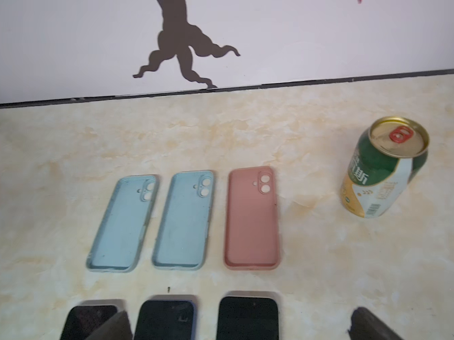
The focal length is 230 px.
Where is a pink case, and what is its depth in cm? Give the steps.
Pixel: (252, 218)
Endpoints: (252, 167), (252, 269)
Size in the image = 269 - 167 = 102 px
Real size: about 15.3 cm
Depth = focal length * real size / size in the image = 230 * 15.3 / 102 = 34.5 cm
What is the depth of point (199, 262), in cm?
30.3
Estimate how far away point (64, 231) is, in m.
0.36
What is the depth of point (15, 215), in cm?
39.3
